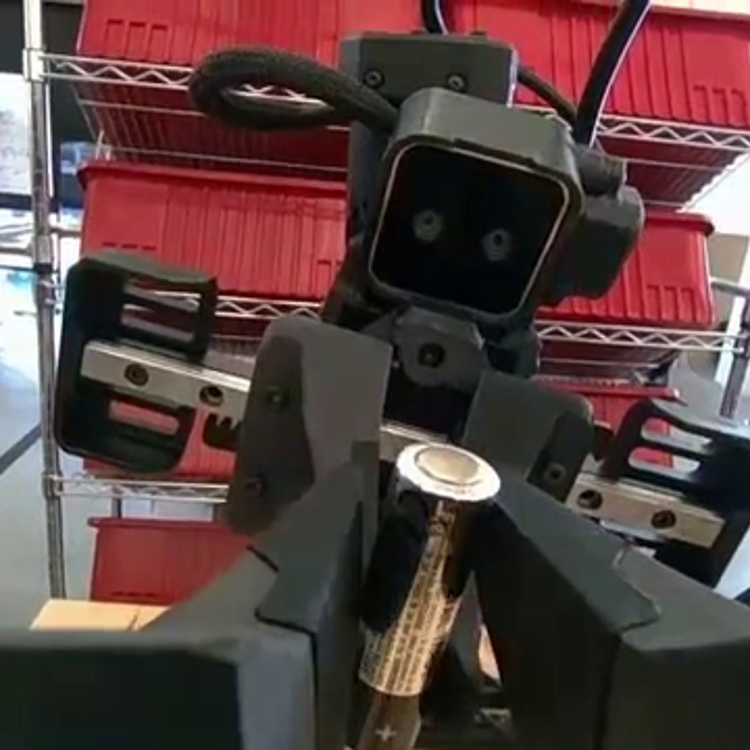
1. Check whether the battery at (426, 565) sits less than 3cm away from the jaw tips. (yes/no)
yes
